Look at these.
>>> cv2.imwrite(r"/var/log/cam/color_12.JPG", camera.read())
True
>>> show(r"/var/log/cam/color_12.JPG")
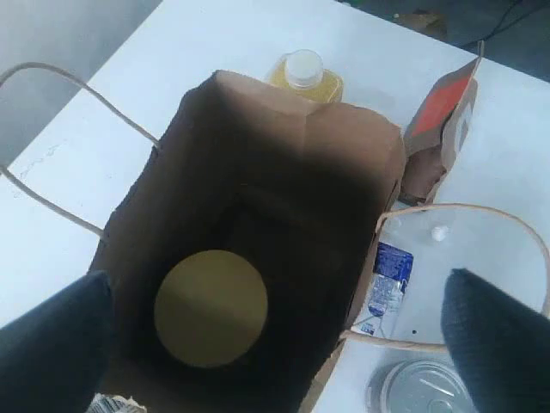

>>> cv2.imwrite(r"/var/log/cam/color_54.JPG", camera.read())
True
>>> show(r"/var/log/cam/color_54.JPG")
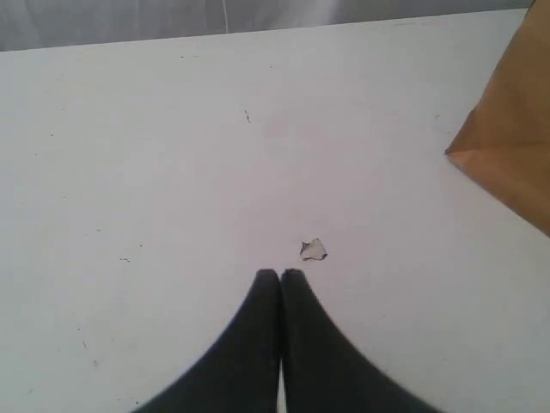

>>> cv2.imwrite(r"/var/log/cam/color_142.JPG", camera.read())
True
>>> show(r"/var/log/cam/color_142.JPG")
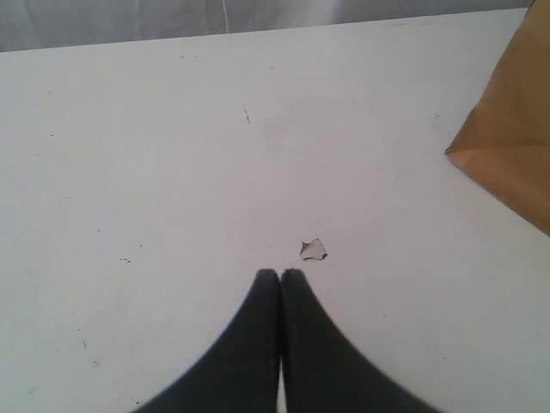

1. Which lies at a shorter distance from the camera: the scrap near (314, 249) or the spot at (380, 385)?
spot at (380, 385)
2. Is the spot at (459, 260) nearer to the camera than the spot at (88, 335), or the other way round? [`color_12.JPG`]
spot at (88, 335)
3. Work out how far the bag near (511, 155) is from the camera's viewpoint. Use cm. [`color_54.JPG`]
34.4
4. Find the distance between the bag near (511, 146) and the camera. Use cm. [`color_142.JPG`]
34.1
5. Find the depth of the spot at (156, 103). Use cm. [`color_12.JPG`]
62.6
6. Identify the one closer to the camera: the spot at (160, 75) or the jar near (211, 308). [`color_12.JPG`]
jar near (211, 308)
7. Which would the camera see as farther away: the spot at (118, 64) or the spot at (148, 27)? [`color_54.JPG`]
spot at (148, 27)
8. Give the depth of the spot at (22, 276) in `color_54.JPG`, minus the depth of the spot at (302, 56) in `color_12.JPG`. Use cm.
-14.1
